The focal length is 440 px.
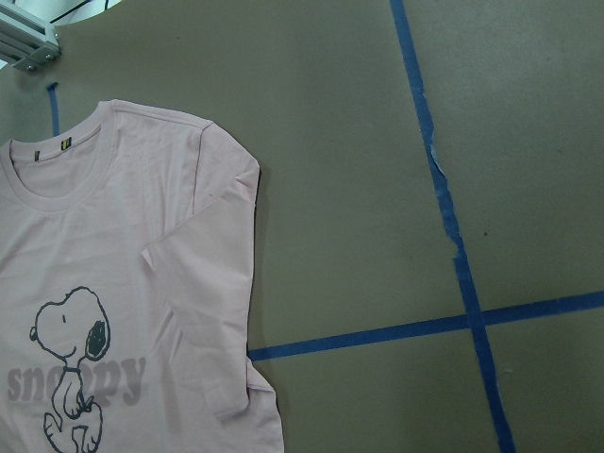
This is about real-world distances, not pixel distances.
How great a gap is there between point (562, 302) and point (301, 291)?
189mm

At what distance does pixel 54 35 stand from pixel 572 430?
2.018 ft

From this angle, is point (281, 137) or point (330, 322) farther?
point (281, 137)

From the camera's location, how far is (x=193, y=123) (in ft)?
1.398

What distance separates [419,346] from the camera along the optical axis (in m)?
0.322

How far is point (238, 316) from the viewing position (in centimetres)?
37.8

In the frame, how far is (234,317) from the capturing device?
377mm

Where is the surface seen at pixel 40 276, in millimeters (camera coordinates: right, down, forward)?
(-297, 59, 492)

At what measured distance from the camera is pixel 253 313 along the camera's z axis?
382mm

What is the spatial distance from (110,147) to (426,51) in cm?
33.2

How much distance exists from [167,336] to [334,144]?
9.31 inches

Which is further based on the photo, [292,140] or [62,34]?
[62,34]

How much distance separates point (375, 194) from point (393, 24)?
0.142m

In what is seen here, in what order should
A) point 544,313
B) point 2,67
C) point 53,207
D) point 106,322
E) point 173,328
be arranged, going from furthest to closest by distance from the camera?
point 2,67
point 53,207
point 106,322
point 173,328
point 544,313

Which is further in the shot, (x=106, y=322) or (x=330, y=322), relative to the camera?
(x=106, y=322)

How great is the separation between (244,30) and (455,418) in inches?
14.84

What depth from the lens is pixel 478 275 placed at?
1.021 ft

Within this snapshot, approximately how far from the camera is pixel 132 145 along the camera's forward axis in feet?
1.500

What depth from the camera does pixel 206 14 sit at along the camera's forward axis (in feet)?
1.435

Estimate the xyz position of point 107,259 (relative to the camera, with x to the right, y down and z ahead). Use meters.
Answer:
(-0.204, 0.035, 0.454)

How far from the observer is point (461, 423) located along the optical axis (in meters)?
0.305

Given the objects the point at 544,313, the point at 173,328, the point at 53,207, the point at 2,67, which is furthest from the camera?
the point at 2,67

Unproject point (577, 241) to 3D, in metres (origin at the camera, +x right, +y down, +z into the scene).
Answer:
(0.182, 0.011, 0.289)
